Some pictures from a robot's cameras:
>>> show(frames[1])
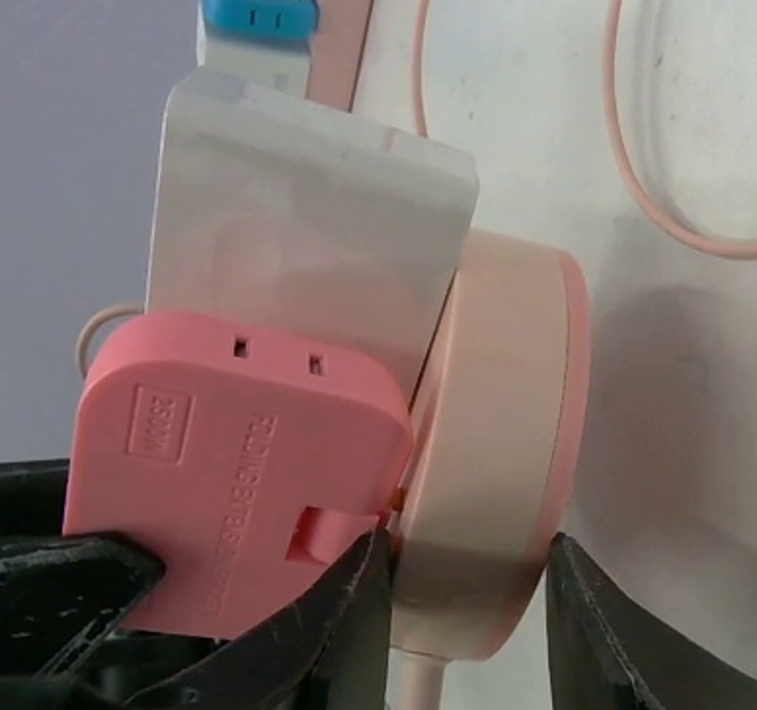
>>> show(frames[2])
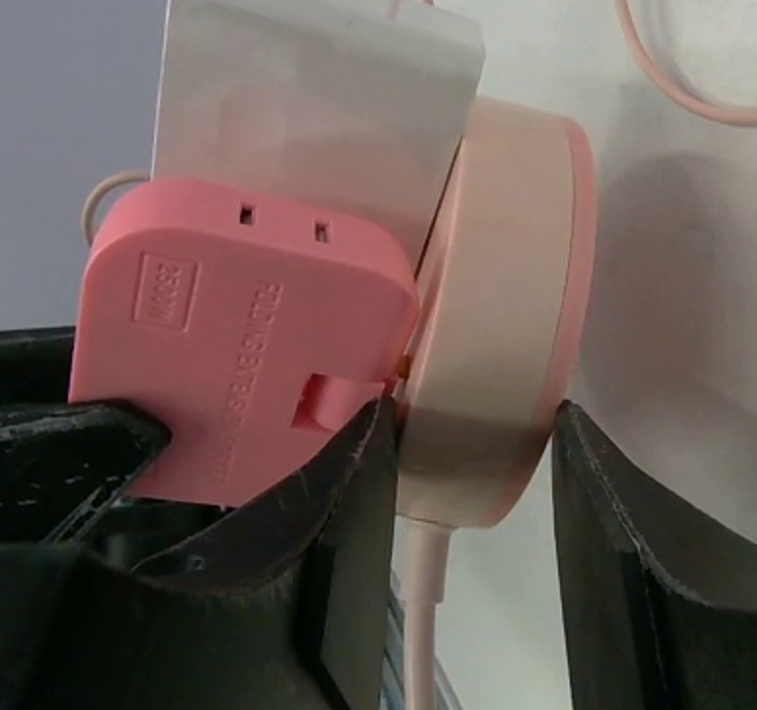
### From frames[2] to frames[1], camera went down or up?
up

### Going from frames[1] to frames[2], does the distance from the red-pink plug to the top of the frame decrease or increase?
decrease

